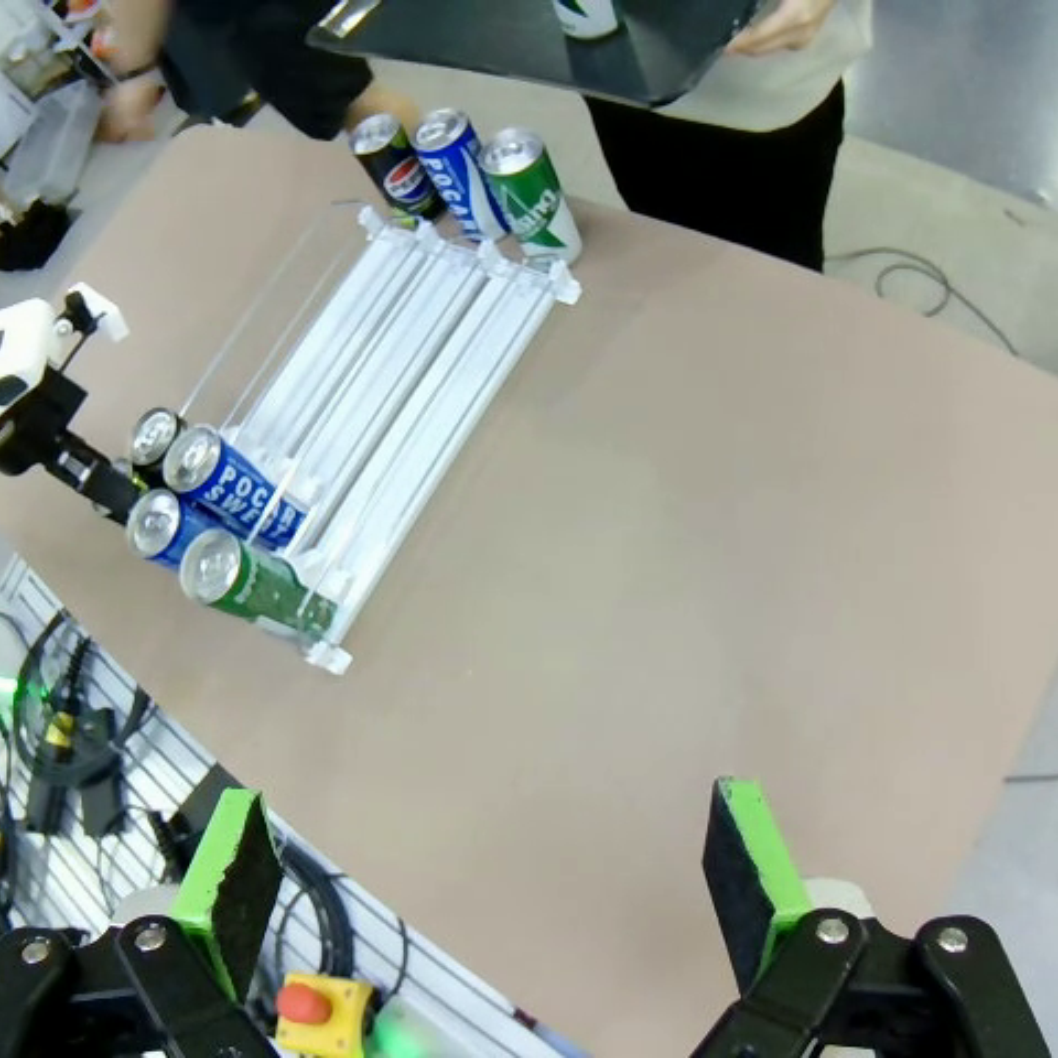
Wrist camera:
depth order the green can near column 234, row 578 vs the black can near column 382, row 148 - farther - The black can
the green can near column 234, row 578 real width - 4.8 cm
the blue can near column 162, row 527 range from camera - 54.0 cm
